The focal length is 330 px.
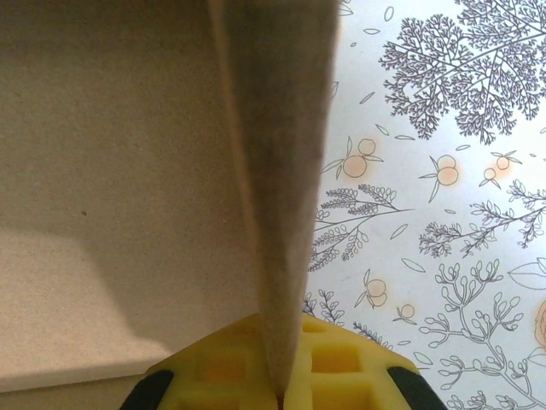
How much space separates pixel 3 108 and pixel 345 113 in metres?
0.150

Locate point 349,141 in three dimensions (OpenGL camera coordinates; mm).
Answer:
(35, 30, -159)

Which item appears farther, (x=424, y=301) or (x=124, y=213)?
(x=424, y=301)

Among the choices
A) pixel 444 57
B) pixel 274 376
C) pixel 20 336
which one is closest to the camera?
pixel 274 376

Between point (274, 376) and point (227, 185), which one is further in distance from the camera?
point (227, 185)

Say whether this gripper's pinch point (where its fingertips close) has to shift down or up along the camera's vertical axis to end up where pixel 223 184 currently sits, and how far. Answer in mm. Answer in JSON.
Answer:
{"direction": "up", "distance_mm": 44}

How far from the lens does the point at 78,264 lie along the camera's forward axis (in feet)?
0.467

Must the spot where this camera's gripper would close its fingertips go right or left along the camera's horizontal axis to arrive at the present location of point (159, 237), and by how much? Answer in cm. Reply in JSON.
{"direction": "left", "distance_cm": 5.2}

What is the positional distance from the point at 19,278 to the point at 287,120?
13.5 cm

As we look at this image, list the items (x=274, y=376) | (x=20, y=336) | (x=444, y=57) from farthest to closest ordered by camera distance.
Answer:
1. (x=444, y=57)
2. (x=20, y=336)
3. (x=274, y=376)

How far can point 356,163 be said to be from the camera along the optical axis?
0.525ft

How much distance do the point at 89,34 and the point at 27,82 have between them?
1.30 inches

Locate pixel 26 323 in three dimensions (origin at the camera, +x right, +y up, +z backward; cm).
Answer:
(-10.7, -5.1, -14.1)

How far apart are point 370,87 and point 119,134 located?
0.385 feet

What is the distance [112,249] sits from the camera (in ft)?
0.470

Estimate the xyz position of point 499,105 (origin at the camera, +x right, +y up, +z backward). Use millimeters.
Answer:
(113, 50, -166)

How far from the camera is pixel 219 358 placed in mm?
72

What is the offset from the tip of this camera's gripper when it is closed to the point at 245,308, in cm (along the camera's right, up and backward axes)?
(-1.5, -1.1, -5.6)

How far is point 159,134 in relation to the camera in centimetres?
14.5

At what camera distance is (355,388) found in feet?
0.194

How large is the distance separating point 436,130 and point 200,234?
124 mm

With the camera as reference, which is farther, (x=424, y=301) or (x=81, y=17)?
(x=424, y=301)

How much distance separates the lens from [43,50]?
14.2 cm

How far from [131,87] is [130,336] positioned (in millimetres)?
109

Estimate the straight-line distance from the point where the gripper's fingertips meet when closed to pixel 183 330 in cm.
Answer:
7.3

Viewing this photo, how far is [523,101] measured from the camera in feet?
0.549

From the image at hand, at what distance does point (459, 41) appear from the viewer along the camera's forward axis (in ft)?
0.536
